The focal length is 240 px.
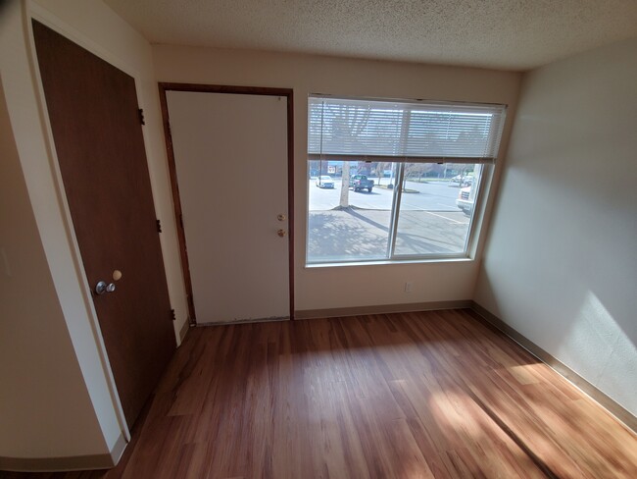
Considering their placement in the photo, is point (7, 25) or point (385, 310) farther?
point (385, 310)

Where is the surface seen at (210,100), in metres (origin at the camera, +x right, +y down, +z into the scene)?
(-0.82, -1.05, 1.84)

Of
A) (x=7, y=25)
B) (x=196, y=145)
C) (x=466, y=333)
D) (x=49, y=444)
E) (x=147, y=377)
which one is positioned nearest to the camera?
(x=7, y=25)

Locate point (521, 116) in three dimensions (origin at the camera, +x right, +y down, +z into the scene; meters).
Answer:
(1.78, -1.08, 2.13)

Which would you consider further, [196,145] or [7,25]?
[196,145]

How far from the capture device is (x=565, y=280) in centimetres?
183

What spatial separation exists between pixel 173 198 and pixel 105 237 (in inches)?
33.5

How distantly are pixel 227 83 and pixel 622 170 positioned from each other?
8.88ft

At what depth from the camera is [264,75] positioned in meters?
1.86

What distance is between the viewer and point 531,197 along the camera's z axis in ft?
6.77

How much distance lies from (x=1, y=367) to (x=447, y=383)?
8.04 feet

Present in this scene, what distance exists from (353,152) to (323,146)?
263 mm

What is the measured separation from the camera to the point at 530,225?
208cm

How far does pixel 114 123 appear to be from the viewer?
131cm

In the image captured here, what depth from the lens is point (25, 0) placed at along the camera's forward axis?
2.73 feet

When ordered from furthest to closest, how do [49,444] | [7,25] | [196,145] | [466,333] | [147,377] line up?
1. [466,333]
2. [196,145]
3. [147,377]
4. [49,444]
5. [7,25]

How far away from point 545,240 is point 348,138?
181 cm

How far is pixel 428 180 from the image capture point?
2.34 metres

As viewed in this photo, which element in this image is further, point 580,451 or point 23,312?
point 580,451

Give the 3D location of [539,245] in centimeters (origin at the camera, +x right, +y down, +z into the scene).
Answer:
(183, 5, 201)

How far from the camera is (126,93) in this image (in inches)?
56.2

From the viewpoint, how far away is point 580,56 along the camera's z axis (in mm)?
1702

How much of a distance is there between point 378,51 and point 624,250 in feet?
6.84
